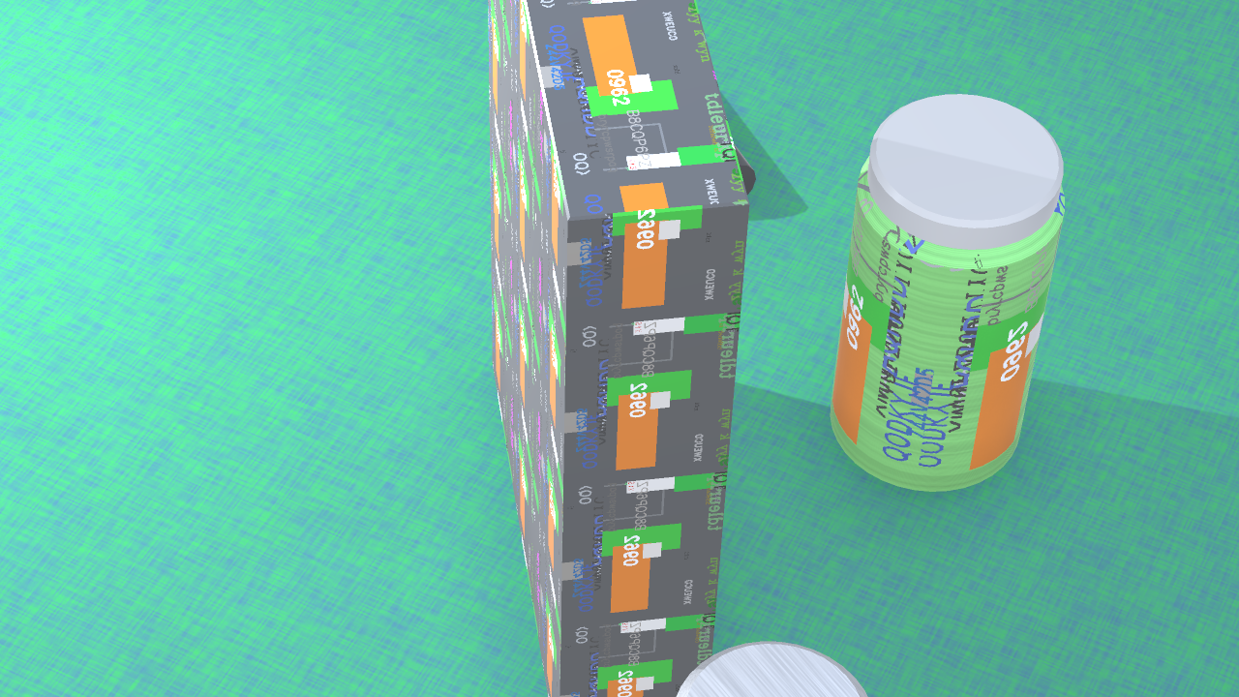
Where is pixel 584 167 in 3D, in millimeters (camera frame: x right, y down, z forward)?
(-11, -54, 838)

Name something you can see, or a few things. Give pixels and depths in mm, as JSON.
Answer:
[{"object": "jar", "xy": [946, 290], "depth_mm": 1031}]

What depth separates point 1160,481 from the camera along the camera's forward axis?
3.705 feet

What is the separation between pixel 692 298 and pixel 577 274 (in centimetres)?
3.9

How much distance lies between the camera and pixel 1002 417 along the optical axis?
1095 millimetres

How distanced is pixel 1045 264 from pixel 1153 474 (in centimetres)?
13.4

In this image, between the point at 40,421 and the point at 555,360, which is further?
the point at 40,421

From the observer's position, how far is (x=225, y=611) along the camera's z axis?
42.27 inches

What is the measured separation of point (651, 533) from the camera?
0.940 m

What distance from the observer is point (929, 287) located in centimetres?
103.2

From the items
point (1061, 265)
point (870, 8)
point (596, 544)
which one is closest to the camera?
point (596, 544)

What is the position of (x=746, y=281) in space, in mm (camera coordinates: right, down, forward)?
(54, -29, 1199)

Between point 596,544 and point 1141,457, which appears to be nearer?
point 596,544

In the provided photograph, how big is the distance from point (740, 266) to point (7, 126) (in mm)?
513

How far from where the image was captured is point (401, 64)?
4.221 ft

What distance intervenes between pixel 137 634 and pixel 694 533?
24.5 cm

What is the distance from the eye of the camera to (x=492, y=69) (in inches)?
40.47

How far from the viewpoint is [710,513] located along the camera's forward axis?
0.936 m
